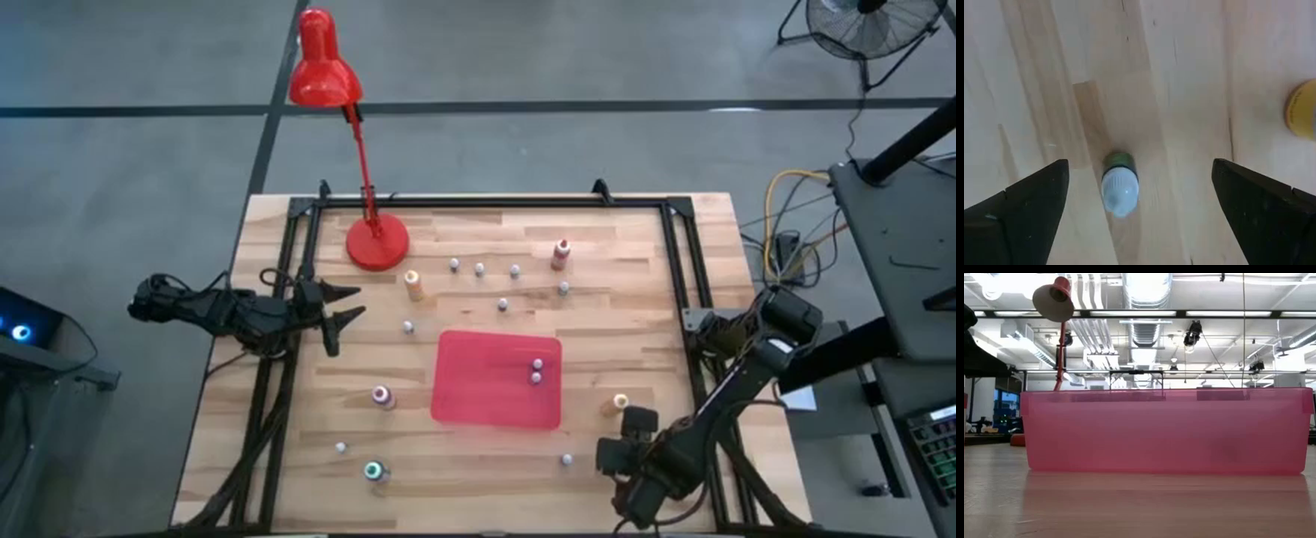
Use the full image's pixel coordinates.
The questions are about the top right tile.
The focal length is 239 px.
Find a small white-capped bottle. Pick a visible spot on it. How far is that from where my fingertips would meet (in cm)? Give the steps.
Where the fingertips would meet: at (1147, 174), depth ≈ 10.9 cm
Small white-capped bottle: at (1119, 184), depth ≈ 11.1 cm
Forward = object depth - fingertip depth = 11.1 - 10.9 = 0.2 cm
Right of the fingertips ≈ -1.3 cm
Down from the fingertips ≈ 0.5 cm
Total distance = √(forward² + right² + down²) = √(0.2² + (-1.3)² + 0.5²) = 1.4 cm
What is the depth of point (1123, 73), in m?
0.128
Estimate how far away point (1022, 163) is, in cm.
13.7
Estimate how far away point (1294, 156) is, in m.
0.143
